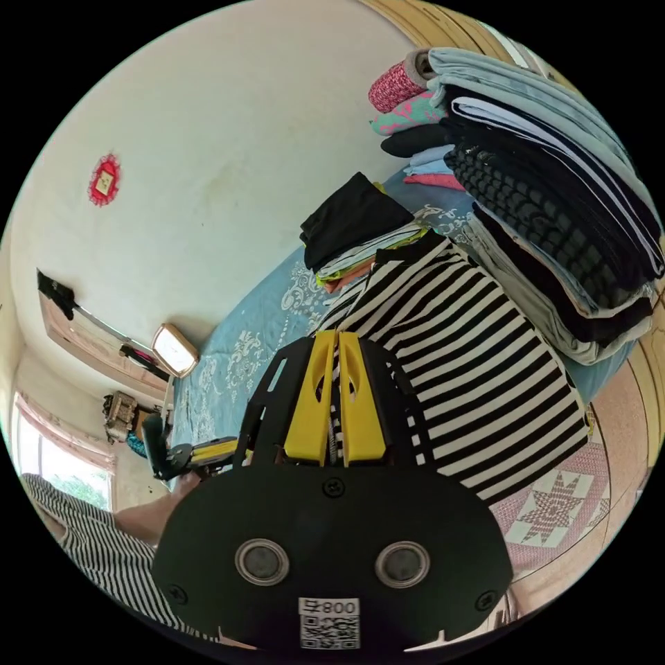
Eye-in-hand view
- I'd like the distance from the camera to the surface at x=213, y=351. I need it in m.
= 1.081
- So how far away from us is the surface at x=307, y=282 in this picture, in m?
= 0.745
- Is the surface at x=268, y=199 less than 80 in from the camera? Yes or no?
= Yes
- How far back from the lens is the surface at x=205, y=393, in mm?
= 929
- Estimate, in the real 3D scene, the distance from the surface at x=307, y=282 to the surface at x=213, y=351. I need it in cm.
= 79.6
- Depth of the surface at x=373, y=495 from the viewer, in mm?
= 43
